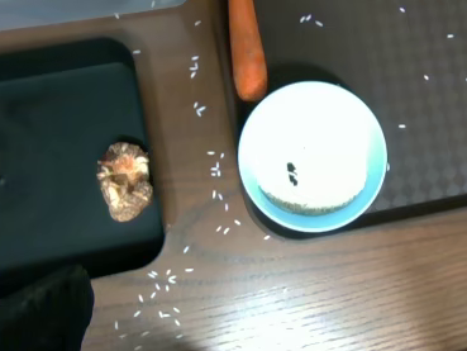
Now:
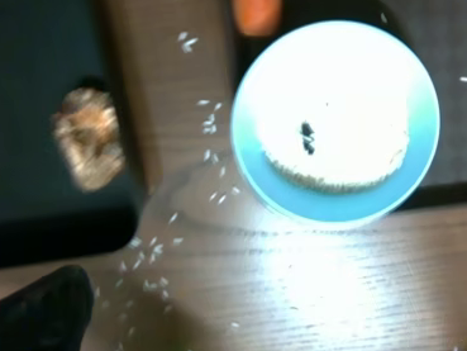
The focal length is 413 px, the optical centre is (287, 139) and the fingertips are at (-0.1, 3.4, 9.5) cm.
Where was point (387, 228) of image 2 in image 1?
[360, 248]
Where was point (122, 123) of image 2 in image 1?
[149, 169]
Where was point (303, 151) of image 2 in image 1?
[289, 183]
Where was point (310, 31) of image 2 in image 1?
[290, 89]
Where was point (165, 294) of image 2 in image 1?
[176, 323]
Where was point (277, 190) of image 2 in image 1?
[272, 211]
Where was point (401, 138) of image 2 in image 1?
[362, 167]
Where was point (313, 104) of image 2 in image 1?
[294, 147]
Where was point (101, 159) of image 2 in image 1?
[133, 194]
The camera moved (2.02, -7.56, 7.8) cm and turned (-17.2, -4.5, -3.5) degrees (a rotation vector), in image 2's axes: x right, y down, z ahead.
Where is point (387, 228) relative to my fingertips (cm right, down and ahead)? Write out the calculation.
Same point in image 1: (360, 248)
Lens distortion: small
Without the rotation = (360, 248) rotated by (17.2, 4.5, 3.5) degrees = (388, 127)
Disparity in y = 127 - 228 = -101 px
Pixels from centre = 127 - 139 = -12 px
Depth = (focal length * move down - pixels from centre * move ahead) / disparity = (413 * (-7.56) - (-12) * 7.8) / (-101) = (-3122.28 - (-93.6)) / (-101) = -3028.68 / (-101) = 30.0 cm
Right of the camera = (x - centre x) * depth / focal length = (387 - 287) * 30.0 / 413 = 7.3 cm
Down from the camera = (y - centre y) * depth / focal length = (228 - 139) * 30.0 / 413 = 6.5 cm
Offset = (right, down, depth) - fingertips = (7.3, 6.5, 30.0) - (-0.1, 3.4, 9.5) = (7.4, 3.1, 20.5) cm
Is that point where the fingertips would close? no
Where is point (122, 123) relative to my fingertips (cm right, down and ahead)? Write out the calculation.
Same point in image 1: (149, 169)
Lens distortion: small
Without the rotation = (149, 169) rotated by (17.2, 4.5, 3.5) degrees = (184, 36)
Disparity in y = 36 - 123 = -87 px
Pixels from centre = 36 - 139 = -103 px
Depth = (focal length * move down - pixels from centre * move ahead) / disparity = (413 * (-7.56) - (-103) * 7.8) / (-87) = (-3122.28 - (-803.4)) / (-87) = -2318.88 / (-87) = 26.7 cm
Right of the camera = (x - centre x) * depth / focal length = (122 - 287) * 26.7 / 413 = -10.7 cm
Down from the camera = (y - centre y) * depth / focal length = (123 - 139) * 26.7 / 413 = -1.0 cm
Offset = (right, down, depth) - fingertips = (-10.7, -1.0, 26.7) - (-0.1, 3.4, 9.5) = (-10.6, -4.4, 17.2) cm
Is that point where the fingertips would close? no
